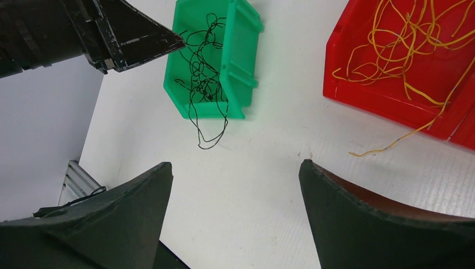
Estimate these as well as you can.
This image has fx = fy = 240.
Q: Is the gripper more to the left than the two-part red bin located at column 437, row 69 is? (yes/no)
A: Yes.
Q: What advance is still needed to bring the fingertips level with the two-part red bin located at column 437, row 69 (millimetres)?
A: Around 121 mm.
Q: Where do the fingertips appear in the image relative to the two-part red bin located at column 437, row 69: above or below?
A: Below.
